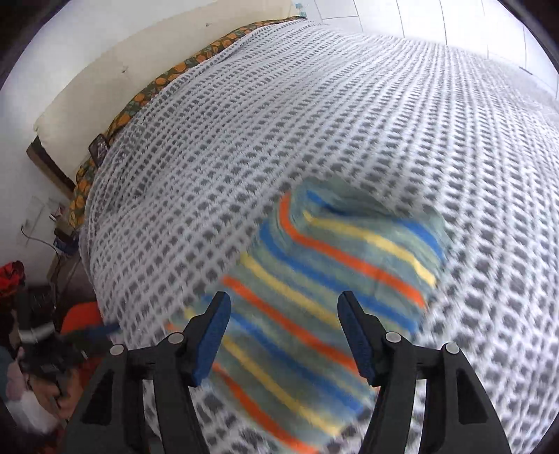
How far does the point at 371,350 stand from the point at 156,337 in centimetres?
25.3

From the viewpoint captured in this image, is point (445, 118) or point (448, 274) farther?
point (445, 118)

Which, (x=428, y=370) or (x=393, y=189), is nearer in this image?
(x=428, y=370)

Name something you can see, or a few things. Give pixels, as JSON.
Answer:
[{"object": "garment", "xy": [335, 279]}, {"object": "bed cover", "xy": [280, 122]}, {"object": "cream headboard", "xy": [122, 59]}]

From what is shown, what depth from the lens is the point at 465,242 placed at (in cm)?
16.9

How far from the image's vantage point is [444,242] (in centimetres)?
17.5

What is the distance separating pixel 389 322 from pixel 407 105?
419 mm

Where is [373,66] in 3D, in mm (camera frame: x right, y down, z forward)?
(299, -548, 478)

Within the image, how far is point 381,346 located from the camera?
0.066 metres

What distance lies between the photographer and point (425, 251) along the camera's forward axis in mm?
164

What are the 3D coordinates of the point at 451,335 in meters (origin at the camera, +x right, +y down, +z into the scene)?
(0.156, 0.091, 0.134)

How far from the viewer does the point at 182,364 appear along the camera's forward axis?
0.211 feet

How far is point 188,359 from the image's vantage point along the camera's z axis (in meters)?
0.067

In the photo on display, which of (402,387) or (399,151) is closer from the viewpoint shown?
(402,387)

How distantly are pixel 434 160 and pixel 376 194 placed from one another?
0.125m

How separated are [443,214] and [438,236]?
0.134 feet

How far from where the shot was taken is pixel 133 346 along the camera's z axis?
0.214 meters

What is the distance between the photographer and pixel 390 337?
69 millimetres
